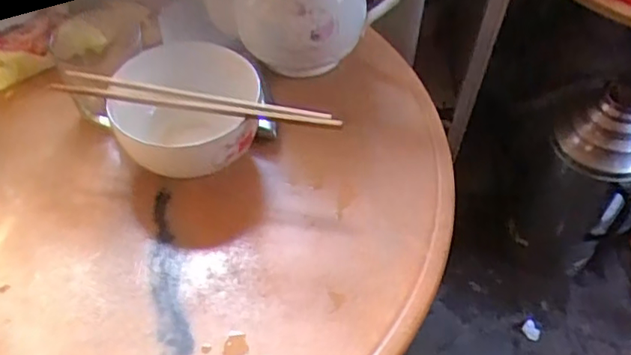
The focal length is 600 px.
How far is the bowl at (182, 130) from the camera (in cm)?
50.9
